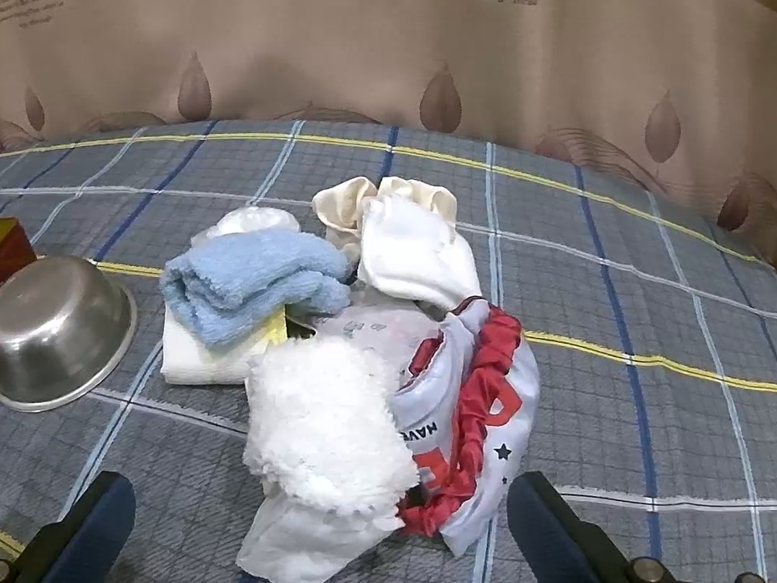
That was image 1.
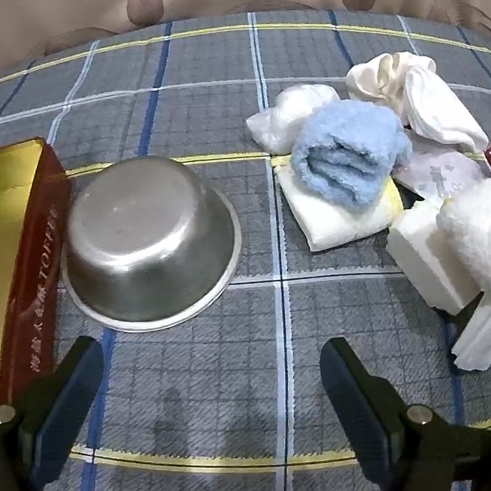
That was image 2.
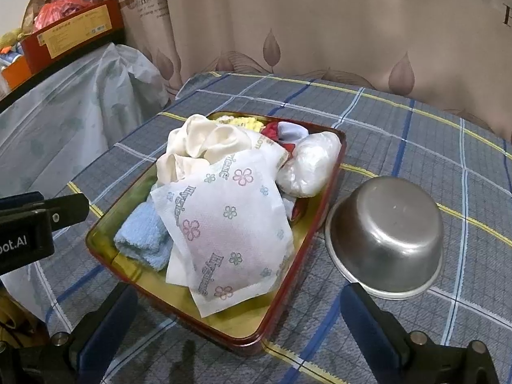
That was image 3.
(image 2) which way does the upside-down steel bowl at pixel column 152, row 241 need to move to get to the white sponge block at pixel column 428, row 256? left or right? right
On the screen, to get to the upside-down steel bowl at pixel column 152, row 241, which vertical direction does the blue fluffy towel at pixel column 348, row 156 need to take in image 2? down
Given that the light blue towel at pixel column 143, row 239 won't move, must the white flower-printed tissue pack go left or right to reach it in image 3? left
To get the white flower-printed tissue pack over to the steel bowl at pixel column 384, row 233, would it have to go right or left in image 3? right
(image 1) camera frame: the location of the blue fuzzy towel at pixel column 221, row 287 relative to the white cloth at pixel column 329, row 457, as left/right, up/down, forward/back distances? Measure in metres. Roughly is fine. left: 0.05, then up: 0.06, then forward: 0.06
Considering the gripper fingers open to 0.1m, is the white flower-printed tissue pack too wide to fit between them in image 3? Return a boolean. False
